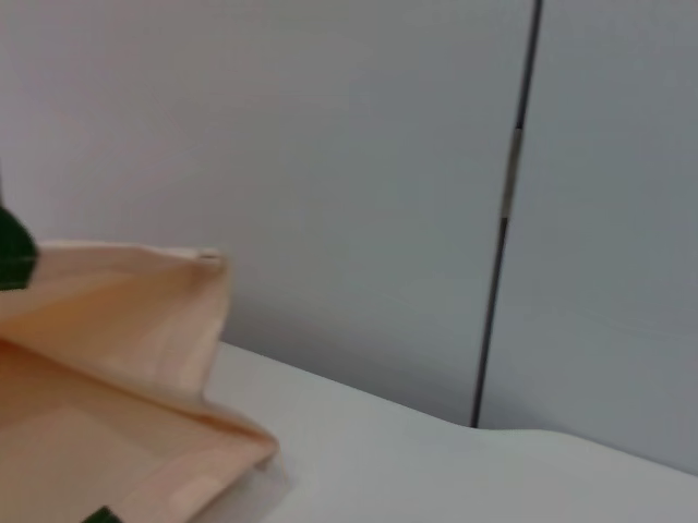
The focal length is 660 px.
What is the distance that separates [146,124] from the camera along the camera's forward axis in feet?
1.44

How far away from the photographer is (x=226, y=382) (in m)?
0.40

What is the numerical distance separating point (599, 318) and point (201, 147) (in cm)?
26.1

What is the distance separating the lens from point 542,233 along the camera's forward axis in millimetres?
329

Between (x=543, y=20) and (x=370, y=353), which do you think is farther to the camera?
(x=370, y=353)

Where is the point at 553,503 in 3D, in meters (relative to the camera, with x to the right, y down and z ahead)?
(0.096, 0.118, 0.326)

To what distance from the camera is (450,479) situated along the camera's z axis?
33.8cm

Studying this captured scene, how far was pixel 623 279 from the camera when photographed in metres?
0.32

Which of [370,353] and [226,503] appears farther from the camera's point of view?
[370,353]

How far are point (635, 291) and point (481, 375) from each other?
0.10 meters

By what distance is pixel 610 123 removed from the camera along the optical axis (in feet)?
0.97

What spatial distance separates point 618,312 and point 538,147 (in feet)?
0.30

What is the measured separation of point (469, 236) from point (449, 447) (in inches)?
4.50

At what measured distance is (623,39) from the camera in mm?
283

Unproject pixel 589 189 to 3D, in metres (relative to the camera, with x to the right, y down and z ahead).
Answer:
(0.109, -0.035, 0.310)

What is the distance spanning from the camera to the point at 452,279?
36.7 centimetres

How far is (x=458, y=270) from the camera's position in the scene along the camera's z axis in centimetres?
36.3

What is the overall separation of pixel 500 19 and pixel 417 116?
0.06m

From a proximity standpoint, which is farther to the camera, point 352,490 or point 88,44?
point 88,44

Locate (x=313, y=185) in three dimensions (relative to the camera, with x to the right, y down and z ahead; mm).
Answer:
(-26, -46, 392)

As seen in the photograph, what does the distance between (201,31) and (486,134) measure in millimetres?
186
